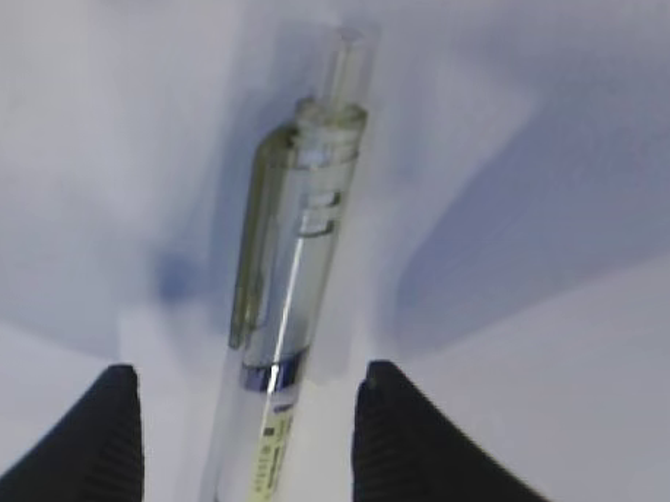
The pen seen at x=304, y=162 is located 4 centimetres from the end effector's fingertips.
